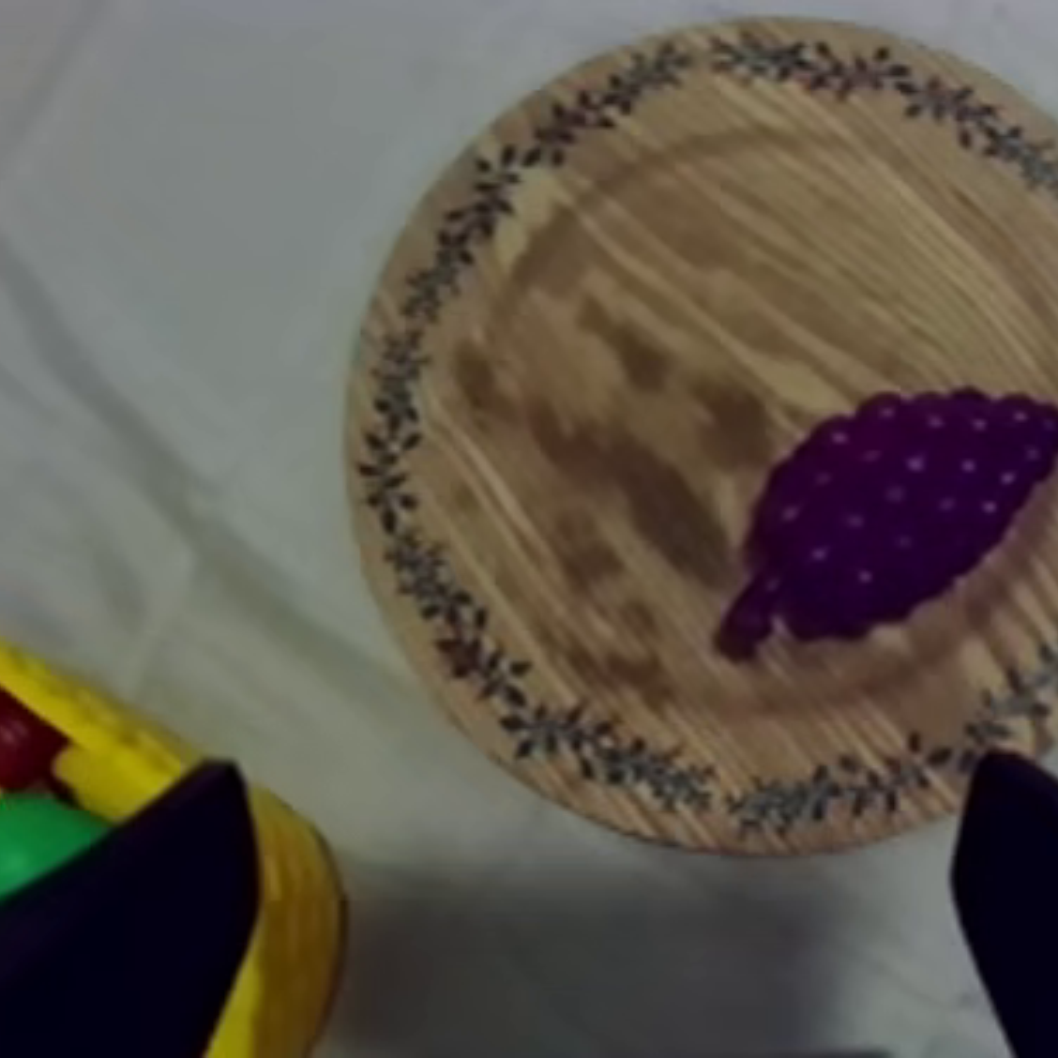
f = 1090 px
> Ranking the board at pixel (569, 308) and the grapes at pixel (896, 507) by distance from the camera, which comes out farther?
the board
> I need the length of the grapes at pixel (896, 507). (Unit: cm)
~14.2 cm
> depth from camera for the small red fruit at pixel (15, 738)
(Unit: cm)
~42.2 cm
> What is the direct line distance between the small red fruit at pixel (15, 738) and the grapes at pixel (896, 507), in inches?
~14.6 in
